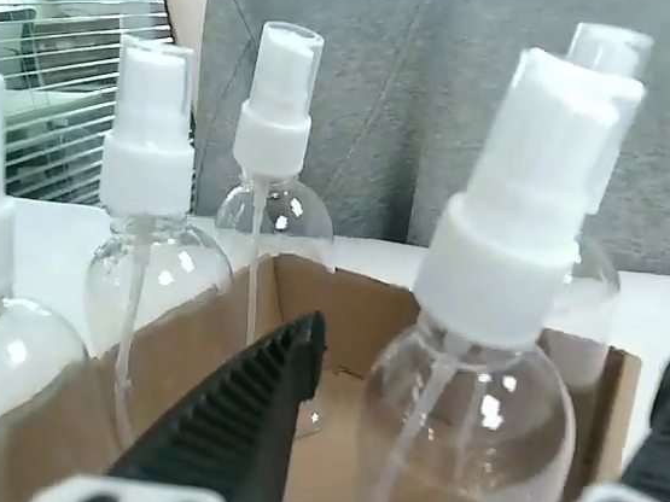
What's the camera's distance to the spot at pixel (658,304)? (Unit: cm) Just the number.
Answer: 35.0
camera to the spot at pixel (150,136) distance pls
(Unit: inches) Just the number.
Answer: 5.7
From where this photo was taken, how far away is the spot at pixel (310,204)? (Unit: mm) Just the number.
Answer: 202
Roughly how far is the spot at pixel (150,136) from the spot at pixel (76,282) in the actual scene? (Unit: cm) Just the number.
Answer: 29.4
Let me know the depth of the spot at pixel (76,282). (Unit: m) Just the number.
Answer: 0.400
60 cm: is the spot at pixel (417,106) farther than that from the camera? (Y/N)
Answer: N.
